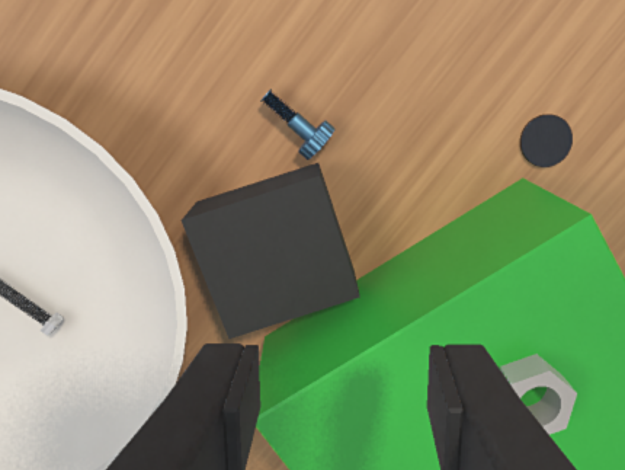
1. What distance is the nut @ (553,400) from the camera at, in cm? Digits only.
16.8
2. Camera distance of the box @ (519,307), in cm? Digits only.
16.6
3. which one is more distant the block @ (272,251) or the surface at (13,434)
surface at (13,434)
4. For this image, determine the depth of the coin @ (545,140). Measure in cm. Digits only.
20.7
5. i need the depth for the bolt @ (301,125)
Measure in cm. Digits only.
19.8
6. Compute the norm of the vector from the bolt @ (301,125) to the block @ (272,251). Measure in cm. Digits only.
4.3
7. Quick check: how far is the nut @ (553,400) from the box @ (519,307), in cm? Digits only.
2.9
8. The surface at (60,422) and the coin @ (545,140): distance, in cm? Digits only.
20.0
